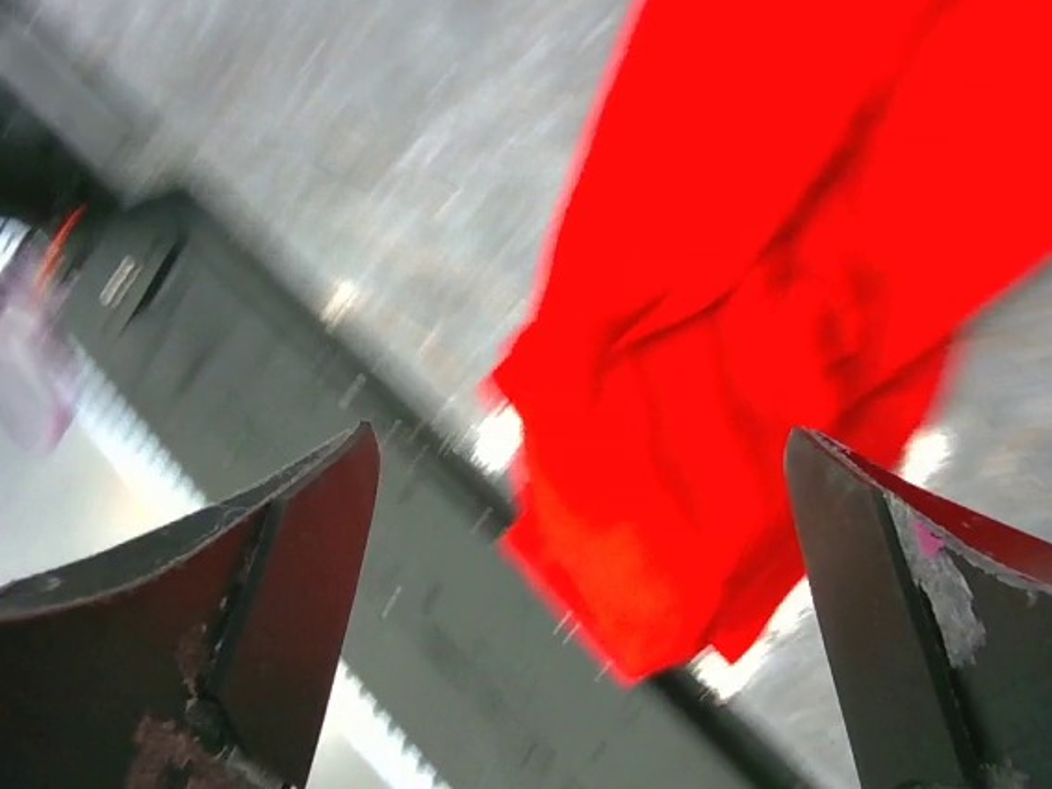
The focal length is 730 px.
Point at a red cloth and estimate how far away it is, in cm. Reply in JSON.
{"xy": [876, 103], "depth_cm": 26.6}
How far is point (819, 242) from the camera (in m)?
0.271
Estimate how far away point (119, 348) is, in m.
0.394
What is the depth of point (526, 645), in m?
0.319
